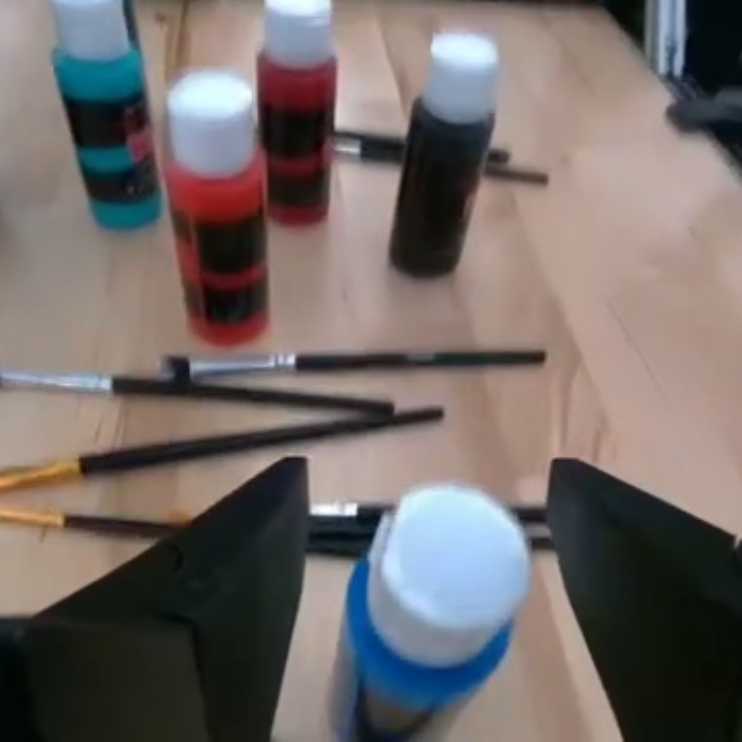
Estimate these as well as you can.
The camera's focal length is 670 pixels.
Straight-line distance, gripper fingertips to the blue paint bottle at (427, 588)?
approximately 0.6 inches

